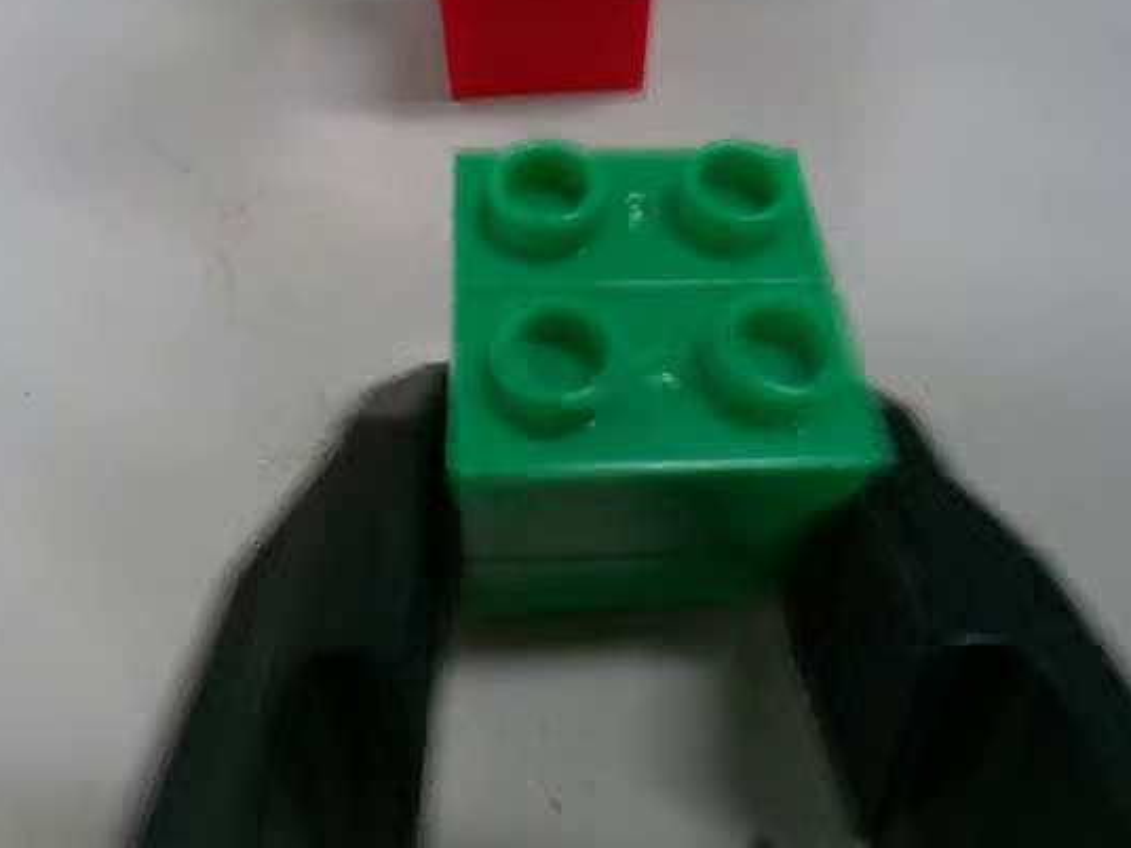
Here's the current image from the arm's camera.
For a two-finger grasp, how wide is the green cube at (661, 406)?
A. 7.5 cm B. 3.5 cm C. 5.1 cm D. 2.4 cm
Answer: B.
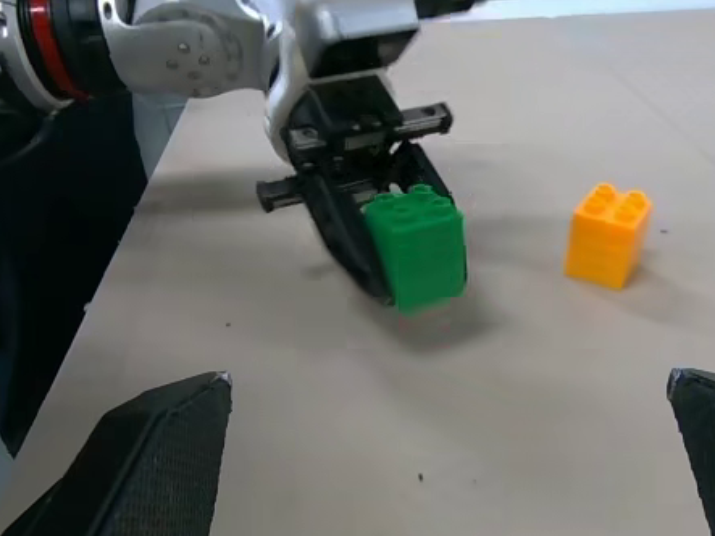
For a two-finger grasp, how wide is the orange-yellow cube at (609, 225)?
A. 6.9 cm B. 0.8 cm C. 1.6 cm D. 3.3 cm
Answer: D.
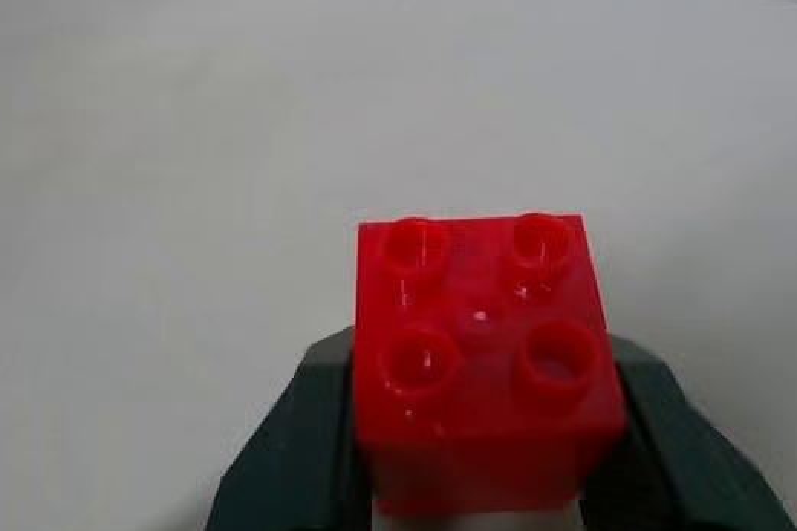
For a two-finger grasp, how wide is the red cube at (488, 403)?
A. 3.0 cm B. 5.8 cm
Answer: A.
